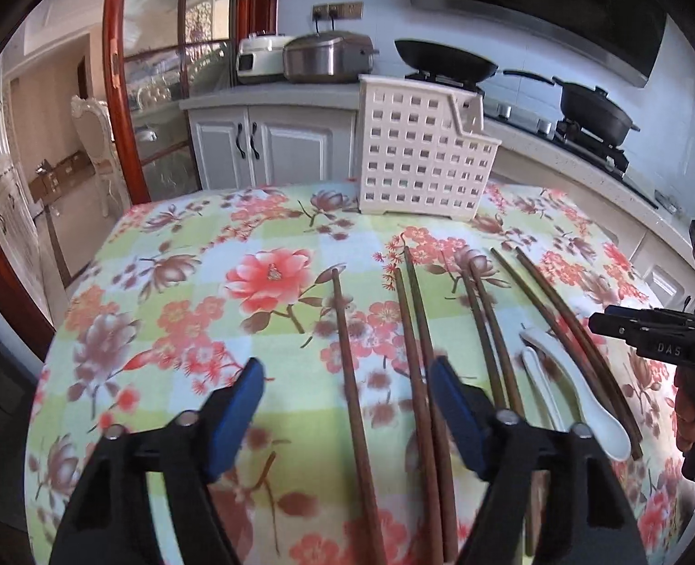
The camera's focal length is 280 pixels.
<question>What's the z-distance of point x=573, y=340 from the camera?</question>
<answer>The depth is 0.190 m.</answer>
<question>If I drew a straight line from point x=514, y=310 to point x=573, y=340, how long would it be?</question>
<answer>Best guess: 0.069 m.</answer>
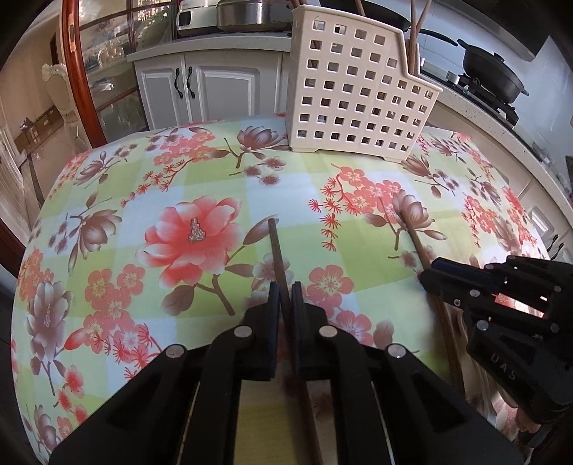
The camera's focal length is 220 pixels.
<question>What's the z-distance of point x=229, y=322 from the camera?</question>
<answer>The depth is 0.118 m.</answer>
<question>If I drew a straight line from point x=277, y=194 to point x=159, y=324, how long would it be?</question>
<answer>Best guess: 0.130 m.</answer>
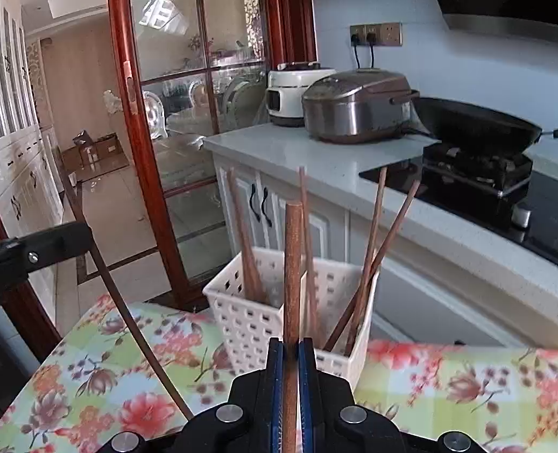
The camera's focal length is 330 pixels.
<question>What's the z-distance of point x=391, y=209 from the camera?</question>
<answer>The depth is 0.538 m.</answer>
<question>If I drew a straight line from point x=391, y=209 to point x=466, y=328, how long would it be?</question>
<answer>Best guess: 0.245 m.</answer>
